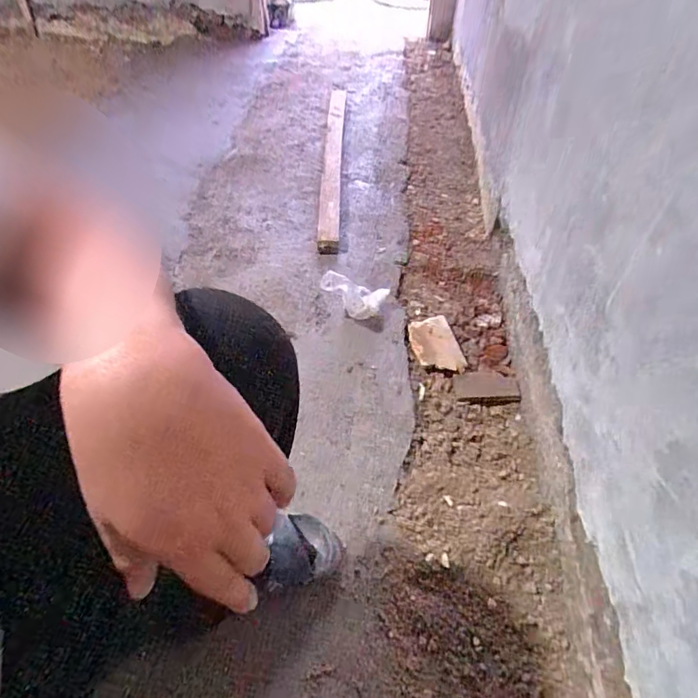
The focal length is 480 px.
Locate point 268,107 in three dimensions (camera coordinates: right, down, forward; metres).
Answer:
(-0.294, -0.882, 1.761)

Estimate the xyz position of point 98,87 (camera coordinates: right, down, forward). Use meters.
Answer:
(-1.187, -1.242, 2.289)

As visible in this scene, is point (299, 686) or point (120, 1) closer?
point (299, 686)

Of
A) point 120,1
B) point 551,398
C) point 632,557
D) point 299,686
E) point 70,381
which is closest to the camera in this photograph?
point 70,381

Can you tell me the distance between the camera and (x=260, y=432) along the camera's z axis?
285 millimetres

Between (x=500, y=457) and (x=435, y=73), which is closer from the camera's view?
(x=500, y=457)

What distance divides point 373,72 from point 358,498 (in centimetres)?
182.8

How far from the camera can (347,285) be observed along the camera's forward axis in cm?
103.8

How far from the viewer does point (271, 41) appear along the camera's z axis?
216.0 cm

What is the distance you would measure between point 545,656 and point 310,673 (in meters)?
0.335

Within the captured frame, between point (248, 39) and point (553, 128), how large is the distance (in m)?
1.609

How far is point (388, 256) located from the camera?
1276 mm

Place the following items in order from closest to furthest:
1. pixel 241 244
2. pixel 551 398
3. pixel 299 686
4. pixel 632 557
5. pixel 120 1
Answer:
pixel 632 557 < pixel 299 686 < pixel 551 398 < pixel 241 244 < pixel 120 1

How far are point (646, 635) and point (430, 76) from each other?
2430mm

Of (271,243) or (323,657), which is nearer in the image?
(323,657)

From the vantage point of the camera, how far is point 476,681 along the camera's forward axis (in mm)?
669

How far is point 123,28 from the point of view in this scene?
2125 mm

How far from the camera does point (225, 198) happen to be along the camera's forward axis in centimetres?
136.6

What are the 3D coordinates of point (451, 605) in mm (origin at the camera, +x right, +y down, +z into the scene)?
(155, 387, 729)

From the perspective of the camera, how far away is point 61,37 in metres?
2.173

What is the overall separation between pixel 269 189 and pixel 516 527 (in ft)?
3.712

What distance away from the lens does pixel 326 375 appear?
3.270 ft

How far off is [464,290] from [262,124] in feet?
3.295
